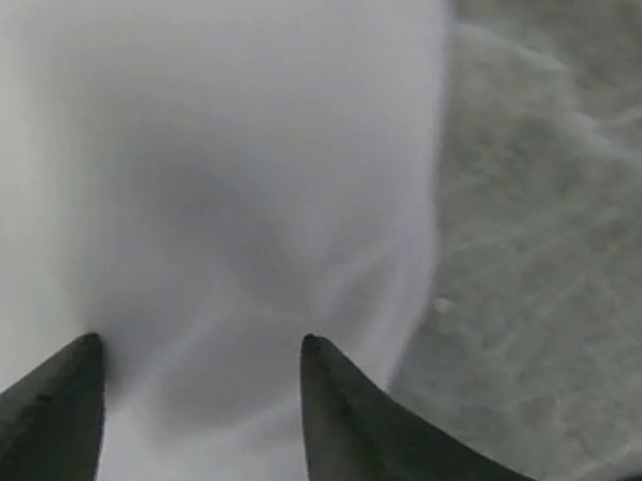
What's the distance between the gripper's fingertips and the garment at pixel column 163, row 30? Answer: 6 cm
